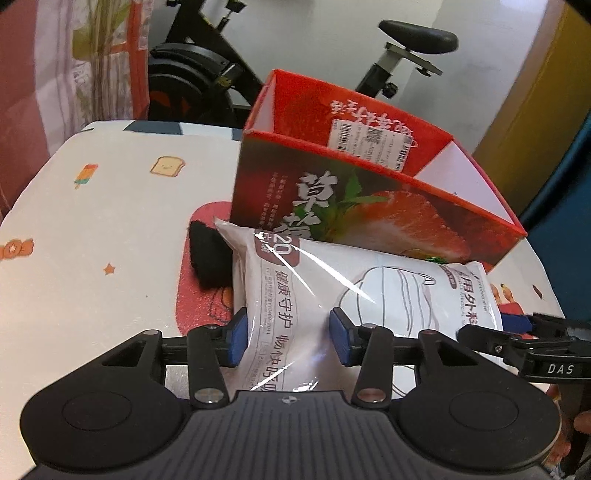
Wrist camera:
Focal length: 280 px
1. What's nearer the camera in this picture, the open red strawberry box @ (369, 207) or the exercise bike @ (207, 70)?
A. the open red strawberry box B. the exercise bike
A. the open red strawberry box
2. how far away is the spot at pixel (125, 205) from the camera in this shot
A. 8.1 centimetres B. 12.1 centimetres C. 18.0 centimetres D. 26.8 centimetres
D. 26.8 centimetres
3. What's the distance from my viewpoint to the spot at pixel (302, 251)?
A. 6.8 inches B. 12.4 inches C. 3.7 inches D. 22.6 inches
A. 6.8 inches
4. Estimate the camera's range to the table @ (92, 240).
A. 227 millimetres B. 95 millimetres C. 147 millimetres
A. 227 millimetres
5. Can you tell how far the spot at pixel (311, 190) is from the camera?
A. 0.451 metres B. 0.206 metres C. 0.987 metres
B. 0.206 metres
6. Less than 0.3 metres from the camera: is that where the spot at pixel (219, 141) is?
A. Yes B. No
B. No
